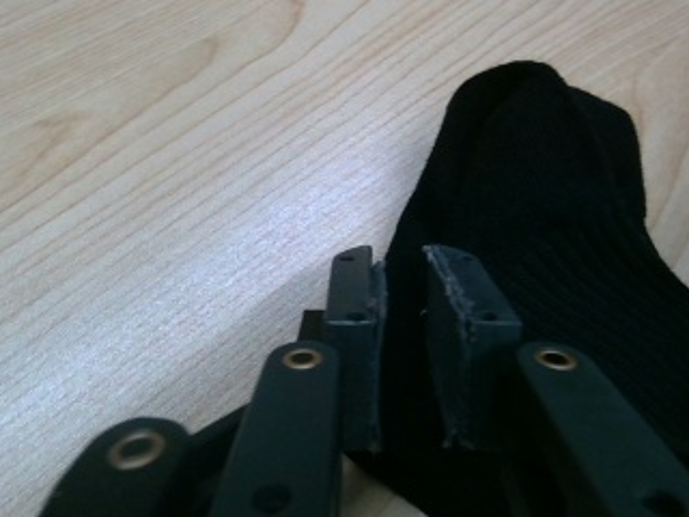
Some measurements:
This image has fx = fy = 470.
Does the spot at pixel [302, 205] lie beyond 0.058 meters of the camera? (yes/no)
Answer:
yes
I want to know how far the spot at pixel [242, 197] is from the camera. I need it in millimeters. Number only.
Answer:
122
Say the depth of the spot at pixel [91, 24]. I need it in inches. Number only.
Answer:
5
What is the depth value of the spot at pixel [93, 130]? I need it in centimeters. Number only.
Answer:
12
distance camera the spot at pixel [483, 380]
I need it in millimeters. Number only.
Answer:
74
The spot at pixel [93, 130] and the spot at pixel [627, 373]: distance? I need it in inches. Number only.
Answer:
6
